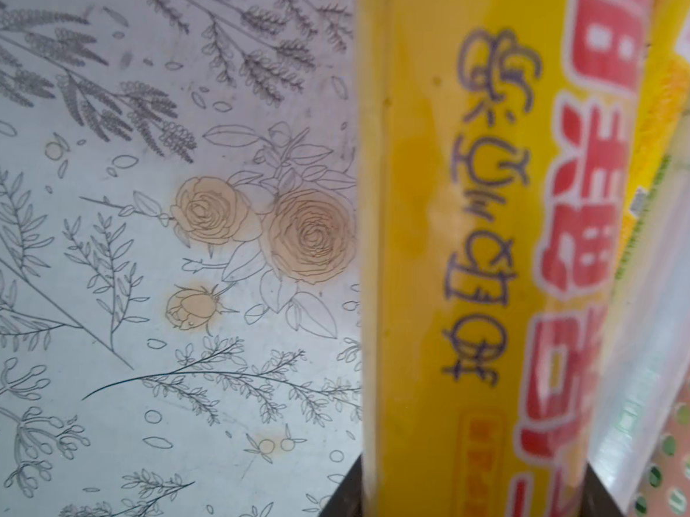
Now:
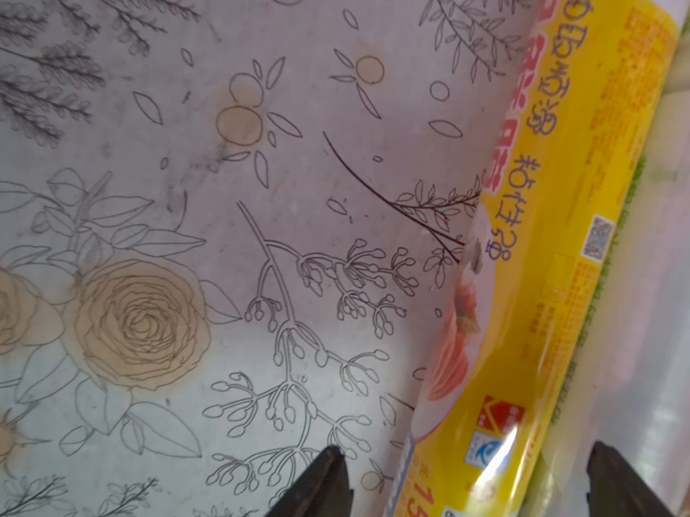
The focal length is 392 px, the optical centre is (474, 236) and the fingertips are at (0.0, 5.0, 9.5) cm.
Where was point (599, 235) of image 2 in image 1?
[639, 200]
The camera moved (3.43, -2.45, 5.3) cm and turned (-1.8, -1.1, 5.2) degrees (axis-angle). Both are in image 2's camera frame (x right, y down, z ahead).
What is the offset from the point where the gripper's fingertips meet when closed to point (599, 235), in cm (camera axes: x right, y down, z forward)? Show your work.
Same point in image 1: (639, 200)
Lens distortion: small
Without the rotation = (639, 200) rotated by (1.8, 1.1, -5.2) degrees = (644, 172)
Parallax in y = 172 - 235 = -63 px
Pixels from centre = 172 - 236 = -64 px
Depth = (focal length * move down - pixels from centre * move ahead) / parallax = (392 * (-2.45) - (-64) * 5.3) / (-63) = (-960.4 - (-339.2)) / (-63) = -621.2 / (-63) = 9.9 cm
Right of the camera = (x - centre x) * depth / focal length = (599 - 474) * 9.9 / 392 = 3.2 cm
Down from the camera = (y - centre y) * depth / focal length = (235 - 236) * 9.9 / 392 = 0.0 cm
From the fingertips = (right, down, depth) - fingertips = (3.2, 0.0, 9.9) - (0.0, 5.0, 9.5) = (3.2, -5.0, 0.4) cm
Between the fingers? no
